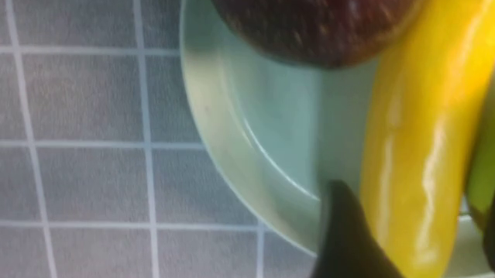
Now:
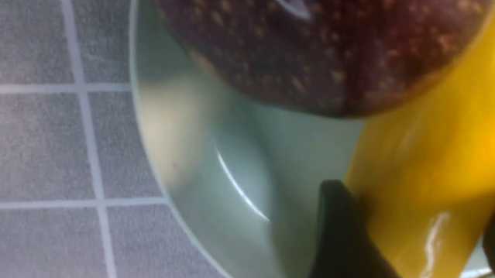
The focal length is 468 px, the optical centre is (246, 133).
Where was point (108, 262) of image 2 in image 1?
[150, 196]
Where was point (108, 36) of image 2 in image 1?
[163, 12]
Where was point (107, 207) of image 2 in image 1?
[152, 149]
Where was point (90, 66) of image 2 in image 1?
[148, 36]
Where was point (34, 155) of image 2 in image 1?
[101, 103]
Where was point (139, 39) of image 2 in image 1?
[186, 12]
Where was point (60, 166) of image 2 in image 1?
[120, 113]
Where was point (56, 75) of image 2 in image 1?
[123, 41]
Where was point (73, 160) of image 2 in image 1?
[130, 109]
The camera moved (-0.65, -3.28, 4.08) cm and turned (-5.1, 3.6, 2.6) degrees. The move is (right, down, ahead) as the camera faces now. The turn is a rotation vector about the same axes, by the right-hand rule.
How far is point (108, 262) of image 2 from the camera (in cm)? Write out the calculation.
In image 1: (150, 196)
Lens distortion: small
With the camera's turn undone = (150, 196) rotated by (5.1, -3.6, -2.6) degrees = (122, 160)
Parallax in y = 160 − 262 = -102 px
Pixels from centre = 160 − 133 = 27 px
Depth = (focal length × move down − pixels from centre × move ahead) / parallax = (468 × (-3.28) − 27 × 4.08) / (-102) = (-1535.04 − 110.16) / (-102) = -1645.2 / (-102) = 16.1 cm
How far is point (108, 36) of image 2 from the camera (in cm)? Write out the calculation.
In image 1: (163, 12)
Lens distortion: small
With the camera's turn undone = (163, 12) rotated by (5.1, -3.6, -2.6) degrees = (123, -31)
Parallax in y = -31 − 36 = -67 px
Pixels from centre = -31 − 133 = -164 px
Depth = (focal length × move down − pixels from centre × move ahead) / parallax = (468 × (-3.28) − (-164) × 4.08) / (-67) = (-1535.04 − (-669.12)) / (-67) = -865.92 / (-67) = 12.9 cm
